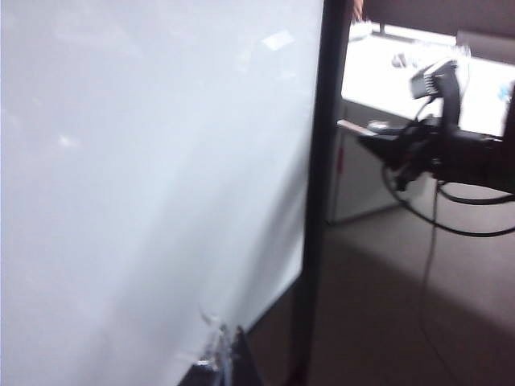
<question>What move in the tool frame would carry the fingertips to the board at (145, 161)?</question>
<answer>7.6cm to the left; 2.5cm down; 17.1cm forward</answer>
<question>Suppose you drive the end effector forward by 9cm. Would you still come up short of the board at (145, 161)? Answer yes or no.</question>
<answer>Yes</answer>
